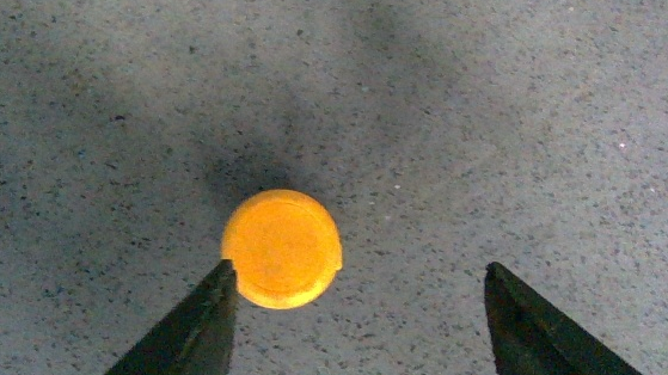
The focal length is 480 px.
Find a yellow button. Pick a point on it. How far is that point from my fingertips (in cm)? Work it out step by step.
Where the fingertips would meet: pixel (361, 276), depth ~ 10.0 cm
Yellow button: pixel (282, 246), depth ~ 14.4 cm
Forward = object depth - fingertip depth = 14.4 - 10.0 = 4.4 cm
Right of the fingertips ~ -2.0 cm
Down from the fingertips ~ 0.1 cm
Total distance = sqrt(forward**2 + right**2 + down**2) = sqrt(4.4**2 + (-2.0)**2 + 0.1**2) = 4.8 cm
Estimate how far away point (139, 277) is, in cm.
20.5
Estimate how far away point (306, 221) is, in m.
0.15
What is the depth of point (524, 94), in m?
0.25
